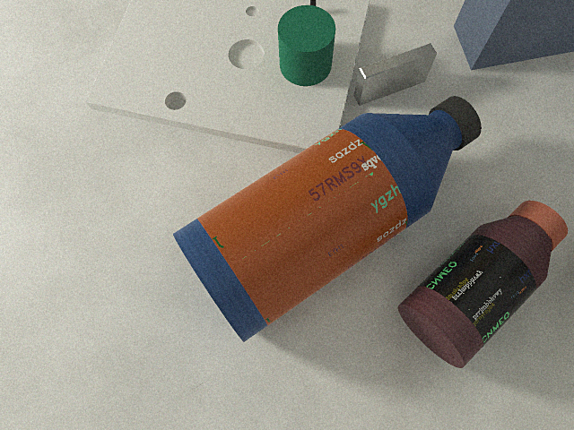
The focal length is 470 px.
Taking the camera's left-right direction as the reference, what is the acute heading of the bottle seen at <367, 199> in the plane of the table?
about 35 degrees
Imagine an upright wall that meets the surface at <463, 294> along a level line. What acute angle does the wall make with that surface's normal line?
about 13 degrees
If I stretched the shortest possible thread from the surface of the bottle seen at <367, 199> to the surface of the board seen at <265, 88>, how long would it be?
about 0.3 inches
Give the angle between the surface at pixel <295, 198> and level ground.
about 6 degrees
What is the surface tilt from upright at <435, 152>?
about 47 degrees
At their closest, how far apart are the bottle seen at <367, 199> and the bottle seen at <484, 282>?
about 1.0 inches
